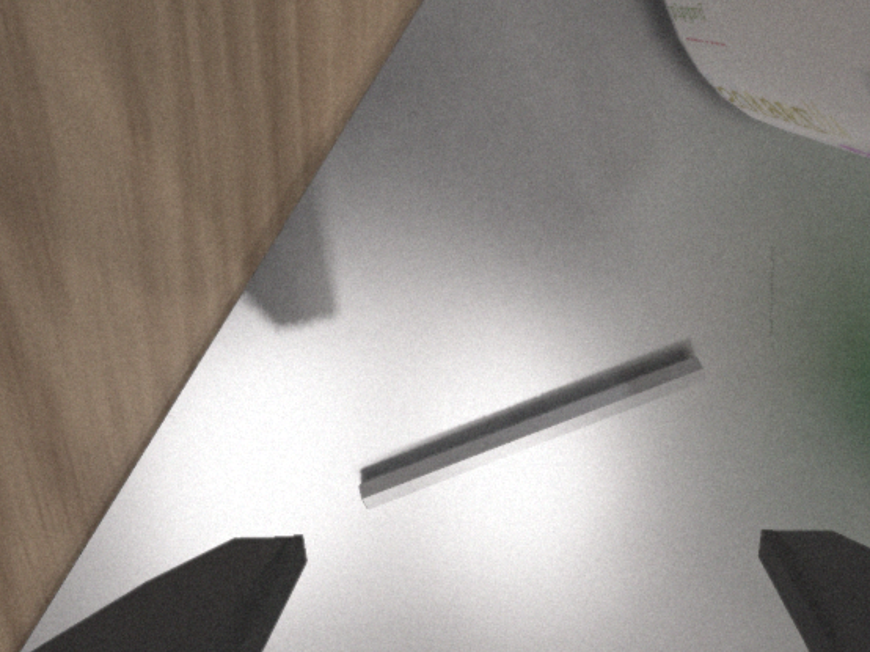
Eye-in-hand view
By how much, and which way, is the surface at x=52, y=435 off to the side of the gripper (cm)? It's 7.7 centimetres left.
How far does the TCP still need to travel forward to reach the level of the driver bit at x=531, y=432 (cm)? Something like 3.3 centimetres.
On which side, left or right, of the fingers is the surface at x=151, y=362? Going by the photo, left.
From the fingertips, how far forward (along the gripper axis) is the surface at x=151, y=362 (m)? Roughly 0.022 metres.
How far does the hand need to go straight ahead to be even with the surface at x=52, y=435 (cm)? Around 2.0 centimetres to go.
